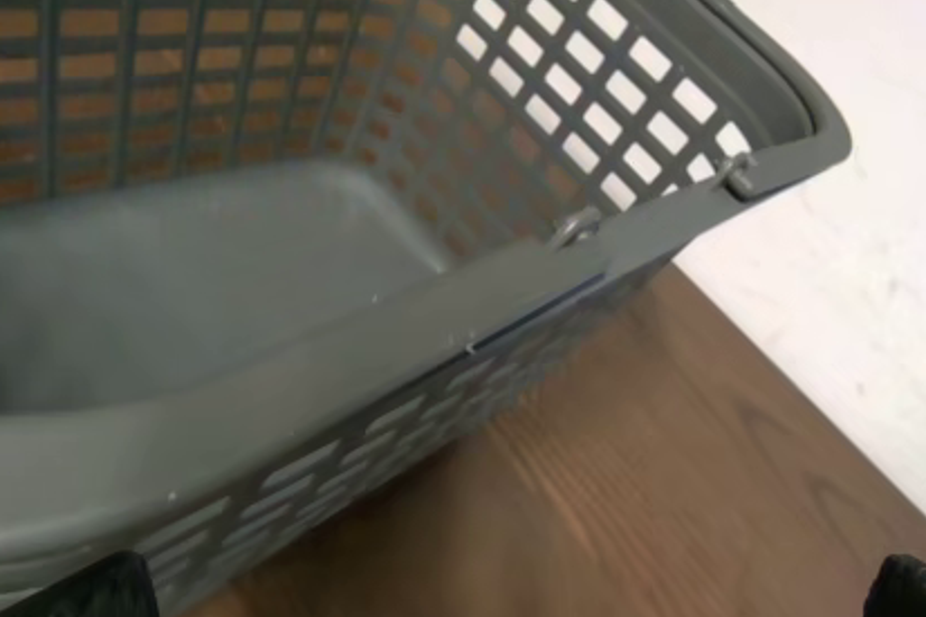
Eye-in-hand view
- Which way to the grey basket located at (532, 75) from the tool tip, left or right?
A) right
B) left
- A
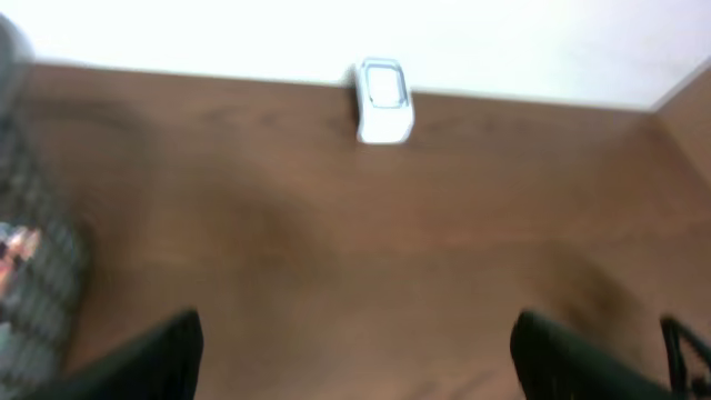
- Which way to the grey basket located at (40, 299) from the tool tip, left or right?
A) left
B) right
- A
